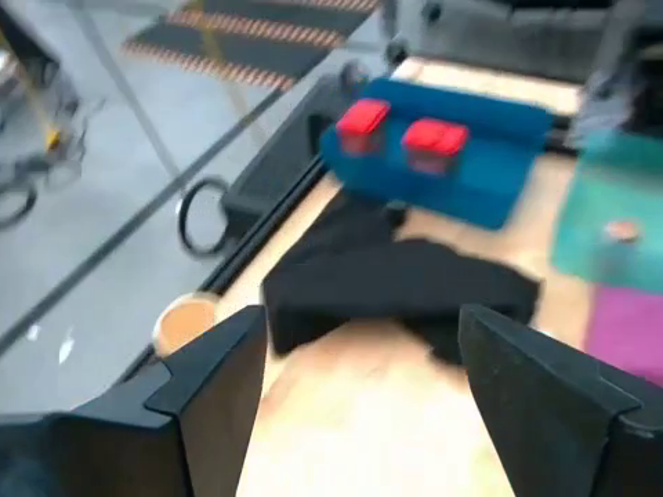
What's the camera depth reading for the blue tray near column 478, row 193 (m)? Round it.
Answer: 0.51
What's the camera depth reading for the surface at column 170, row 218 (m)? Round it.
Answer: 1.87
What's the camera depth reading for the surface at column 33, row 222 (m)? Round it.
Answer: 1.93
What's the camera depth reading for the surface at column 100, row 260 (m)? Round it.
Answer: 1.75
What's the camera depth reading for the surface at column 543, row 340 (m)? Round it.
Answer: 0.08
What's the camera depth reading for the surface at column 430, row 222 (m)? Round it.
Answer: 0.56
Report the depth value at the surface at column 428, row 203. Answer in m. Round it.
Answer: 0.56
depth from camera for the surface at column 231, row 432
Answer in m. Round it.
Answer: 0.08
